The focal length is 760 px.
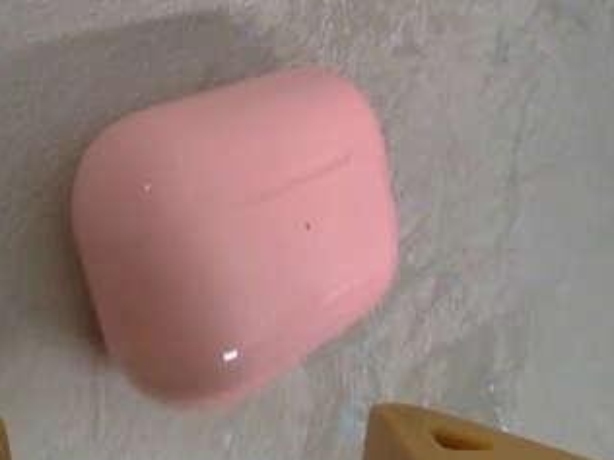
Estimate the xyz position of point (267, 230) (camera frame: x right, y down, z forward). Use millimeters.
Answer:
(-6, 0, 112)

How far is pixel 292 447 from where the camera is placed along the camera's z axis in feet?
0.48

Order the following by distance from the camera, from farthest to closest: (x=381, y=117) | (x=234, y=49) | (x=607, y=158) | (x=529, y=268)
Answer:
(x=607, y=158) > (x=529, y=268) > (x=381, y=117) > (x=234, y=49)

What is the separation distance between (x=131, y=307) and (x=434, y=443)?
0.04 metres

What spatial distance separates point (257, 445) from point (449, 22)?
0.11 metres

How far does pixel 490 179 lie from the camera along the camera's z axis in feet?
0.68

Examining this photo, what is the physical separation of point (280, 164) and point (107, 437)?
0.161 ft

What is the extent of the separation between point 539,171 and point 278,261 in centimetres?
13.5

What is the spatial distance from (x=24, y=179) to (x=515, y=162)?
14.9 centimetres

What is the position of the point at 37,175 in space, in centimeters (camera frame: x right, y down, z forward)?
(-3.9, -0.8, 10.5)

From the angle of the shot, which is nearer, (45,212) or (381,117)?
(45,212)

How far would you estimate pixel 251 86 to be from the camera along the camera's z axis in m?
0.12

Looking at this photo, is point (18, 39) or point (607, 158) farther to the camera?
point (607, 158)

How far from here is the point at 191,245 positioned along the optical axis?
0.333ft

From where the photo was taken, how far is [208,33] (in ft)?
0.43

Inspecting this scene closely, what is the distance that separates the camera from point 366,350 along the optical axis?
0.541 ft

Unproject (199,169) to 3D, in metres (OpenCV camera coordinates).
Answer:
(-0.015, -0.008, 0.102)

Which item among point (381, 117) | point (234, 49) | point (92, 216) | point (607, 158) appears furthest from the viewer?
point (607, 158)

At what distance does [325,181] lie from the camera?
122 mm

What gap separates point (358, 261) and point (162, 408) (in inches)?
1.58

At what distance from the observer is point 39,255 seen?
105 mm

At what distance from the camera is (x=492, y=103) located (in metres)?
0.21

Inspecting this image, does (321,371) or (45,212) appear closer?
(45,212)
